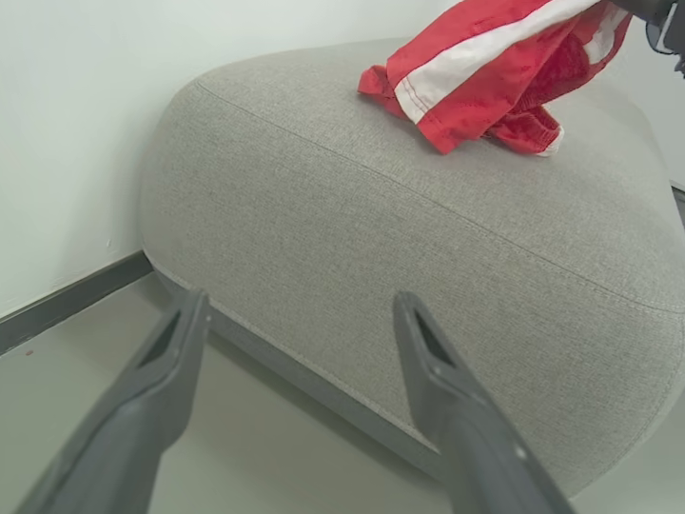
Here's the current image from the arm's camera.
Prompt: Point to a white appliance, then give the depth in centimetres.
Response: Not in this picture

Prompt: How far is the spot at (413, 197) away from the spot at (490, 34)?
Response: Roughly 15 centimetres

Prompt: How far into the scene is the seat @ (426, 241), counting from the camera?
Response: Roughly 39 centimetres

